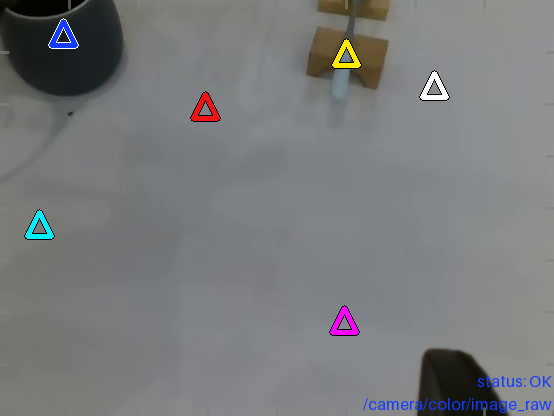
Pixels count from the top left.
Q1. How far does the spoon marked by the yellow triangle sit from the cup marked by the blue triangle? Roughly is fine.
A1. about 21 centimeters

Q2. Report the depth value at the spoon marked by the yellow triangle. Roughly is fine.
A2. about 54 centimeters

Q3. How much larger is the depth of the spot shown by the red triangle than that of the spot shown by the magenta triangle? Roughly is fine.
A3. about 8 centimeters

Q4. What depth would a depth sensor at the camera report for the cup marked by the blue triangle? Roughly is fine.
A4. about 50 centimeters

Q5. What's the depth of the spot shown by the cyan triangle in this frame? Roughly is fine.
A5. about 50 centimeters

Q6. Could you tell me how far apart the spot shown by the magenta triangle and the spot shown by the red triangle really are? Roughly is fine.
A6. about 21 centimeters

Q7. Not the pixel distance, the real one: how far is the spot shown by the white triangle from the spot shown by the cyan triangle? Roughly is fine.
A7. about 33 centimeters

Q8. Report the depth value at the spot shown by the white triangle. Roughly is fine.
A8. about 58 centimeters

